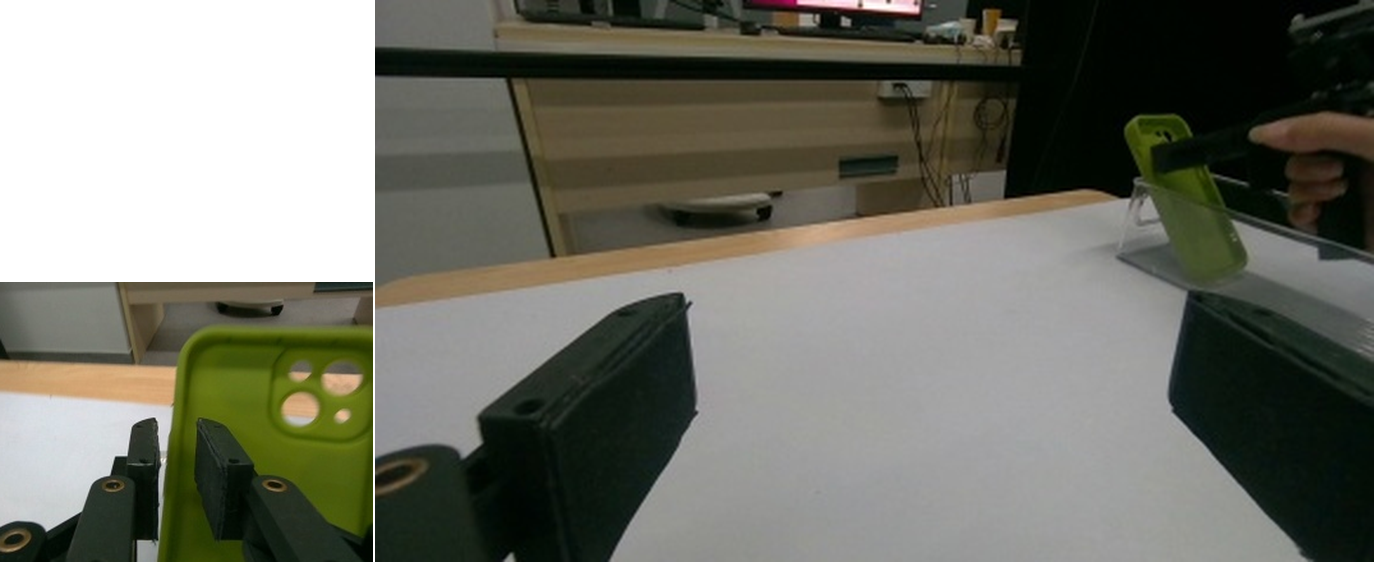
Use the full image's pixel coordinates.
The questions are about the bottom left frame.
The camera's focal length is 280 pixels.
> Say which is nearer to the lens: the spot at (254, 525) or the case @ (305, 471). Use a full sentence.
Of the spot at (254, 525) and the case @ (305, 471), nearest the camera position is the spot at (254, 525).
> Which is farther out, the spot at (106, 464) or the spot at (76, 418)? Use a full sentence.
Of the spot at (106, 464) and the spot at (76, 418), the camera is farther from the spot at (76, 418).
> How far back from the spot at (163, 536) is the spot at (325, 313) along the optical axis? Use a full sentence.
The range offset of the spot at (325, 313) beyond the spot at (163, 536) is 162.7 cm.
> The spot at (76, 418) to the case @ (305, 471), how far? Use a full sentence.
From the spot at (76, 418) to the case @ (305, 471) it is 21.2 cm.
